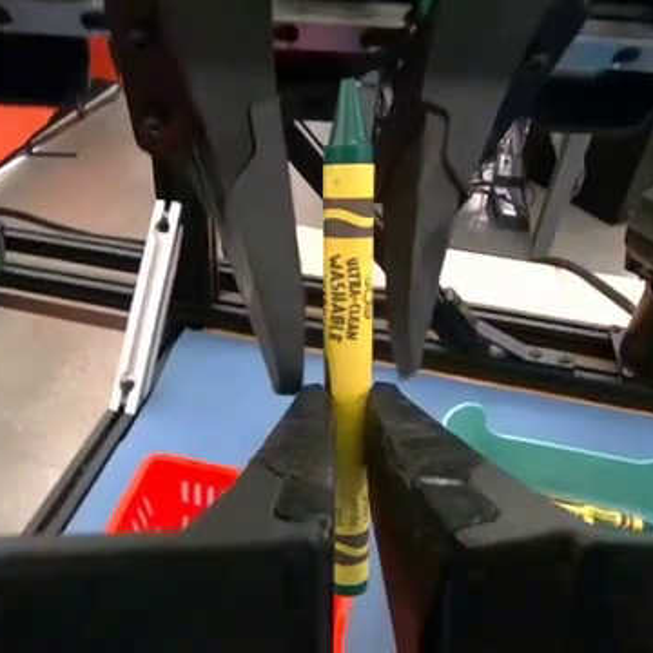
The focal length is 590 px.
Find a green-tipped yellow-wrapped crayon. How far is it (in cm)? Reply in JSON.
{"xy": [349, 156], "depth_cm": 9.4}
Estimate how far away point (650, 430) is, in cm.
40.8
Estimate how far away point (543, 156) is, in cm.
223.8
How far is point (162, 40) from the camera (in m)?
0.108
